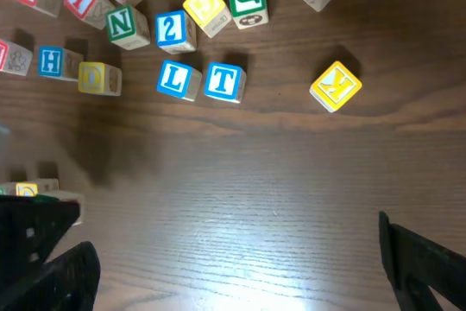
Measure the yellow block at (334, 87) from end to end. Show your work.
True span ≈ 3.0 cm
Endpoints: (322, 100), (349, 73)
Span in pixels = √((349 − 322)² + (100 − 73)²) = 38 px
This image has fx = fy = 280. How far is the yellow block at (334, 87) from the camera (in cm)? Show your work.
Depth = focal length × true span ÷ span in pixels = 280 × 3.0 ÷ 38 = 22.1 cm
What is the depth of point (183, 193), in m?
0.299
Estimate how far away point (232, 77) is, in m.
0.246
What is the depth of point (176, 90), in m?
0.259
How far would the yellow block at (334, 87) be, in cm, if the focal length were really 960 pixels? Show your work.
Depth = focal length × true span ÷ span in pixels = 960 × 3.0 ÷ 38 = 75.8 cm
